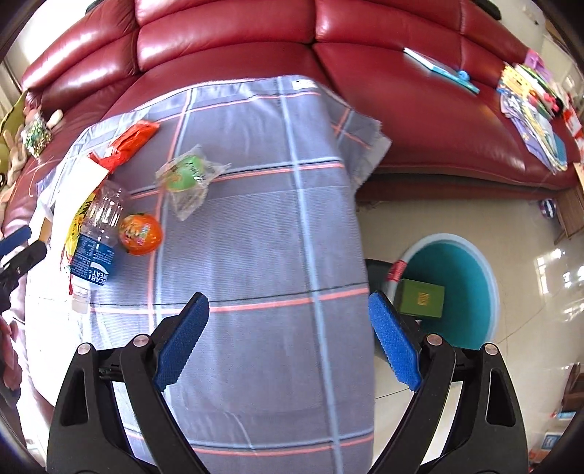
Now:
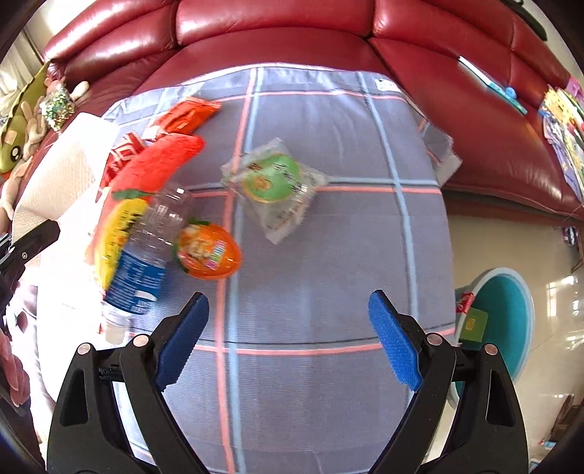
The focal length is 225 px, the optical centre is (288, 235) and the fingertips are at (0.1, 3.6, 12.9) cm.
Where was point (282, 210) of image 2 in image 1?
[190, 196]
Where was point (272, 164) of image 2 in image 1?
[185, 163]
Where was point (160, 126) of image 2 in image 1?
[114, 147]
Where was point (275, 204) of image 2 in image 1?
[184, 192]
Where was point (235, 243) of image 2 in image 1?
[160, 226]
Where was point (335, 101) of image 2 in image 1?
[250, 107]
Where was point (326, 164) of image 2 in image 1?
[232, 158]
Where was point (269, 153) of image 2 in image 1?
[186, 156]
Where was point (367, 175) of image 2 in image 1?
[267, 161]
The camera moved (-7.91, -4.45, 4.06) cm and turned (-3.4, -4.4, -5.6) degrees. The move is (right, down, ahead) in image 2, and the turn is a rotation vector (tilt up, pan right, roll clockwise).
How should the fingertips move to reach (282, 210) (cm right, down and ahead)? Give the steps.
In image 1: (190, 196)
Lens distortion: too large to triangulate
Estimated depth ≈ 18.7 cm
Right of the camera = (x - centre x) · depth / focal length = (282 - 288) · 18.7 / 225 = -0.5 cm
Down from the camera = (y - centre y) · depth / focal length = (210 - 235) · 18.7 / 225 = -2.1 cm
From the fingertips = (right, down, depth) - fingertips = (-0.5, -2.1, 18.7) - (0.1, 3.6, 12.9) = (-0.6, -5.7, 5.8) cm
If I closed now, would that point be between the fingertips? no
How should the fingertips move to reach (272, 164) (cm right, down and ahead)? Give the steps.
In image 1: (185, 163)
Lens distortion: too large to triangulate
Estimated depth ≈ 19.5 cm
Right of the camera ≈ -1.4 cm
Down from the camera ≈ -6.4 cm
From the fingertips = (right, down, depth) - fingertips = (-1.4, -6.4, 19.5) - (0.1, 3.6, 12.9) = (-1.5, -10.0, 6.6) cm
If I closed now, would that point be between the fingertips? no
